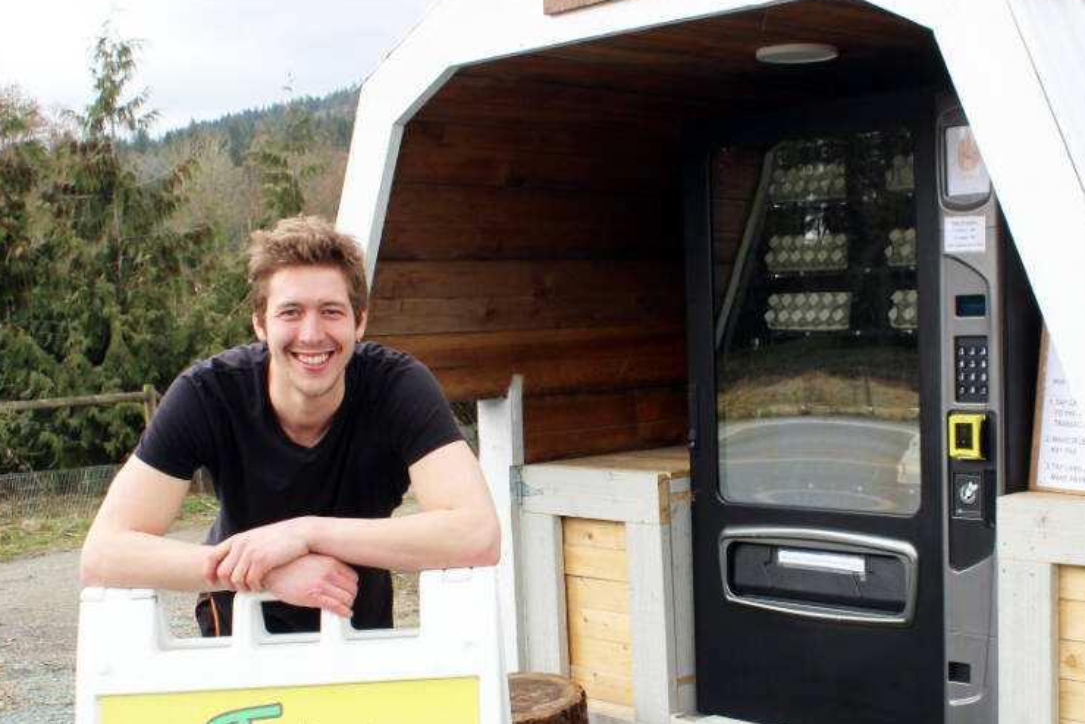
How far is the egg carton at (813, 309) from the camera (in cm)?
401.2
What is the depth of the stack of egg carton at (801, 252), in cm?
399.4
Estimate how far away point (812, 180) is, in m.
3.955
